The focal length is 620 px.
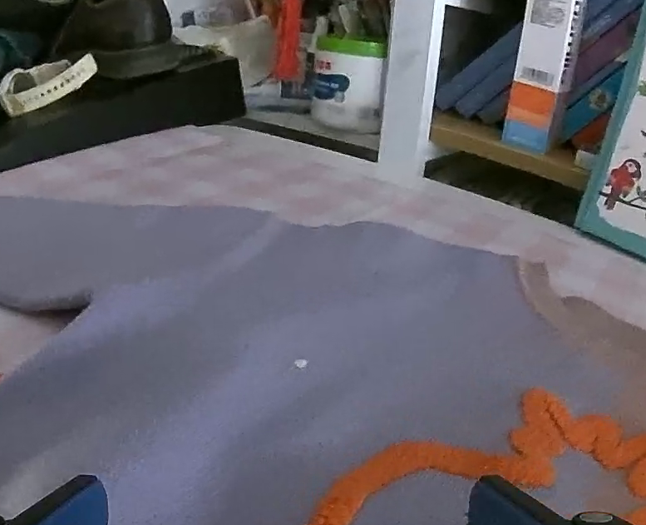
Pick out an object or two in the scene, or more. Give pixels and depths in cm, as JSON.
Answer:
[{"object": "lilac sweater", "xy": [271, 380], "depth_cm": 22.4}]

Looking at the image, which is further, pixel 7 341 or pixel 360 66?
pixel 360 66

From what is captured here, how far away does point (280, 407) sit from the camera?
21.3cm

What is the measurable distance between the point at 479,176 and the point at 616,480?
0.400 meters

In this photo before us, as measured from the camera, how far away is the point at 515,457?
0.204m

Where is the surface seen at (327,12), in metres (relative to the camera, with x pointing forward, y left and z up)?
(0.757, -0.010, 0.323)

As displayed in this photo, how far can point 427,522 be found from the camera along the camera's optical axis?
17.1cm

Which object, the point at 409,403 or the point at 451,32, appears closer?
the point at 409,403

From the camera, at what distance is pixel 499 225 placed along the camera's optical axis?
0.444 metres

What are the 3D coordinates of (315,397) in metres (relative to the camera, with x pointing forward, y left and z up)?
(0.222, 0.003, -0.049)

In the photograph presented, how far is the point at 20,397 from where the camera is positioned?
0.641 ft

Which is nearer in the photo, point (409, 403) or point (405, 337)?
point (409, 403)

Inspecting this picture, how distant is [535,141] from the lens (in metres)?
0.504

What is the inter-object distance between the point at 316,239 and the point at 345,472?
0.585 ft

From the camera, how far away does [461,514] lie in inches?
6.88

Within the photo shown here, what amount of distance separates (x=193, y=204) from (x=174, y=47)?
258mm

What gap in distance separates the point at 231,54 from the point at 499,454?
24.00 inches

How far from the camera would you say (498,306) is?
302 millimetres
